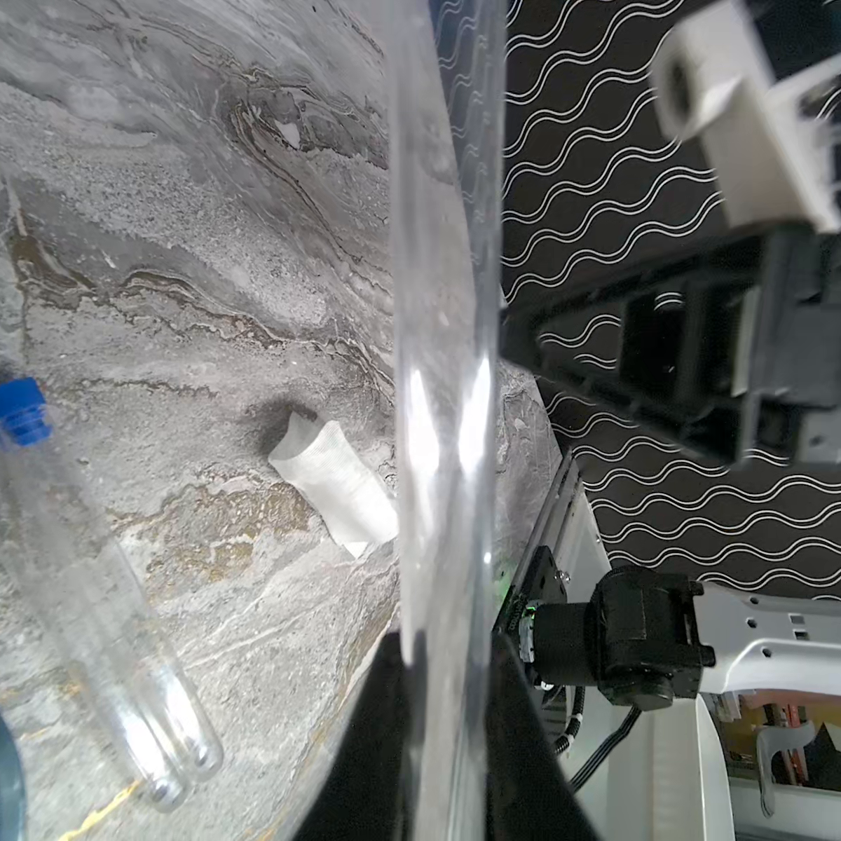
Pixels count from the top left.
[request] Which side edge of the image is the blue cap at (15, 401) close to, right or left?
A: right B: left
[reply] B
[request] If the picture were reflected across its vertical centre line, is the white tissue then to the left or right of the blue cap at (15, 401)?
A: left B: right
[reply] A
[request] After exchanging the positions of the blue cap at (15, 401) and the white tissue, would the camera see the white tissue as the more distant of the two?
A: no B: yes
[reply] A
